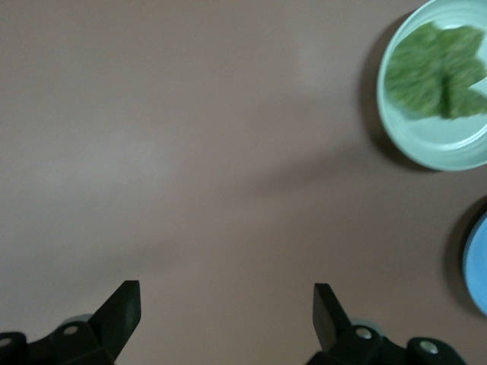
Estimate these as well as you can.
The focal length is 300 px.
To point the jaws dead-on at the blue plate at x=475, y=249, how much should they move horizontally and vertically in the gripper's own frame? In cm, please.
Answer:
The alignment correction needed for the blue plate at x=475, y=249 in the end effector's frame is 30.7 centimetres to the right and 3.8 centimetres down.
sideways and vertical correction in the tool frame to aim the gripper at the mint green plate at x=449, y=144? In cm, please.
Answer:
To center the mint green plate at x=449, y=144 on the tool axis, the gripper moves 26.0 centimetres to the right and 9.5 centimetres up.
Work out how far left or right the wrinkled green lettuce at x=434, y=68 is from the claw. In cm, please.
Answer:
The lateral offset of the wrinkled green lettuce at x=434, y=68 from the gripper fingertips is 22.3 centimetres to the right.
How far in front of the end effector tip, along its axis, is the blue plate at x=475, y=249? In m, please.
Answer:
In the gripper's forward direction, the gap from the tips to the blue plate at x=475, y=249 measures 0.211 metres.
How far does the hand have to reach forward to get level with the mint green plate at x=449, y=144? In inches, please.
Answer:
Along the tool axis, the mint green plate at x=449, y=144 sits beyond the tool tip by 8.1 inches.
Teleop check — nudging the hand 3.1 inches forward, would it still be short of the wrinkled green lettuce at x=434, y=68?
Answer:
Yes.
